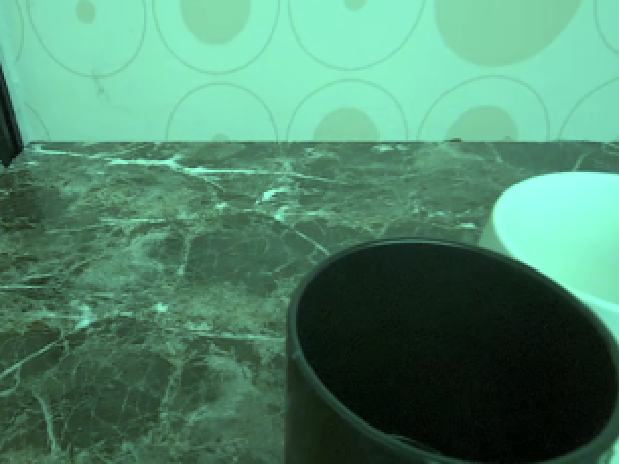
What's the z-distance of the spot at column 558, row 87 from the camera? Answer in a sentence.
The photo places the spot at column 558, row 87 at a depth of 491 mm.
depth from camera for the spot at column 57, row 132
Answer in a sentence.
The range from the camera to the spot at column 57, row 132 is 493 mm.
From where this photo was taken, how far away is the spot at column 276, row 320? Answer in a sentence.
The z-distance from the camera to the spot at column 276, row 320 is 292 mm.
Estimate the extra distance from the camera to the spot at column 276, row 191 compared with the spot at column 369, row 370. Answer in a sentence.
Compared with the spot at column 369, row 370, the spot at column 276, row 191 is farther from the lens by 194 mm.
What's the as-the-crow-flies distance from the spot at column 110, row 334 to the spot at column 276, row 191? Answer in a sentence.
The spot at column 110, row 334 and the spot at column 276, row 191 are 167 mm apart.
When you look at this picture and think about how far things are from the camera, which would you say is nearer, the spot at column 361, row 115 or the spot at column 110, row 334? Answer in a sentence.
Between the spot at column 361, row 115 and the spot at column 110, row 334, the lens is nearest to the spot at column 110, row 334.
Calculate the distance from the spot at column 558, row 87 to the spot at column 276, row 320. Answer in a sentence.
The straight-line distance between the spot at column 558, row 87 and the spot at column 276, row 320 is 329 mm.
